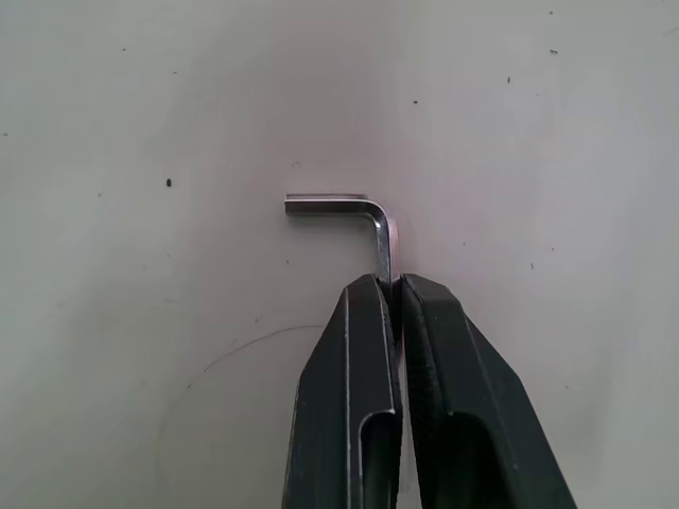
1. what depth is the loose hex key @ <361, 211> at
0.105 m
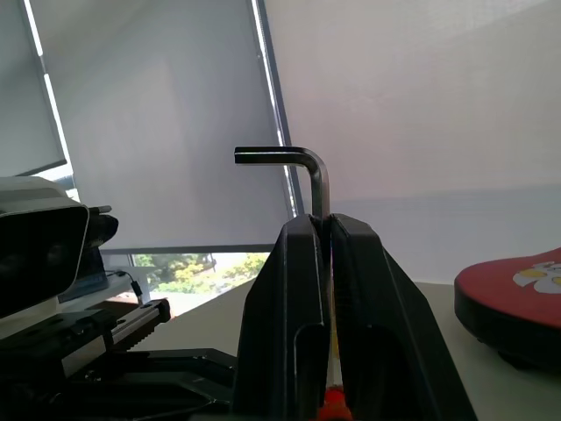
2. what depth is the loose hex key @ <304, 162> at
0.104 m
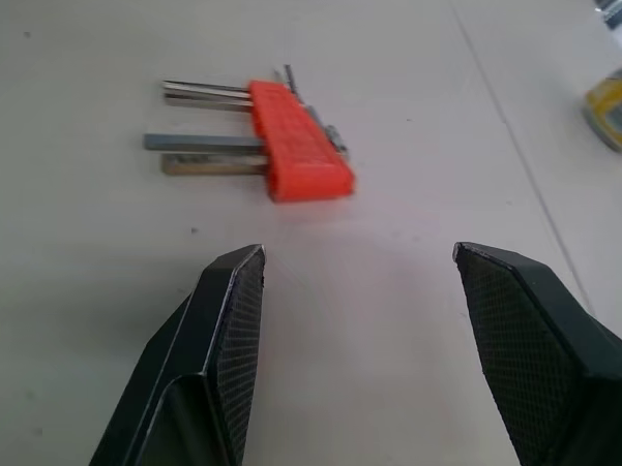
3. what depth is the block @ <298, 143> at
0.135 m
